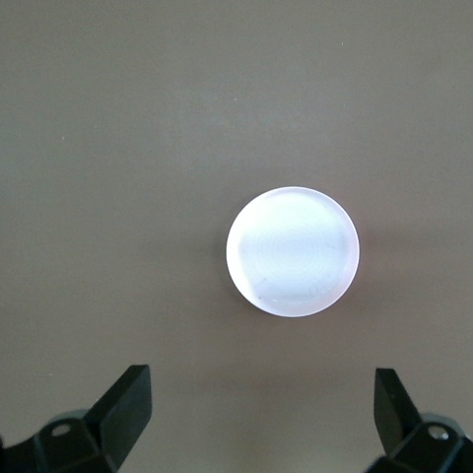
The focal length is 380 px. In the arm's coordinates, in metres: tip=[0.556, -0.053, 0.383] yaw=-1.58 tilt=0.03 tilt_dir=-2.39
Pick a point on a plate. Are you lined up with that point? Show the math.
Plate: at (292, 251)
Where the gripper would land: (276, 244)
Error right in the picture ~ 0.023 m
Error up in the picture ~ -0.012 m
Picture right, in the arm's axes = (cos(yaw), sin(yaw)) = (cos(-1.58), sin(-1.58)) = (-0.009, -1.000)
Picture up, in the arm's axes = (-sin(yaw), cos(yaw)) = (1.000, -0.009)
Move = error right * picture right + error up * picture up = 0.023 * (-0.009, -1.000) + (-0.012) * (1.000, -0.009) = (-0.012, -0.023) m
Target = tip + move = (0.556, -0.053) + (-0.012, -0.023) = (0.544, -0.076) m
Distance to move = sqrt((-0.012)**2 + (-0.023)**2) = 0.026 m
Lined up (within 0.02 m)? 0.026 >= 0.02, so no
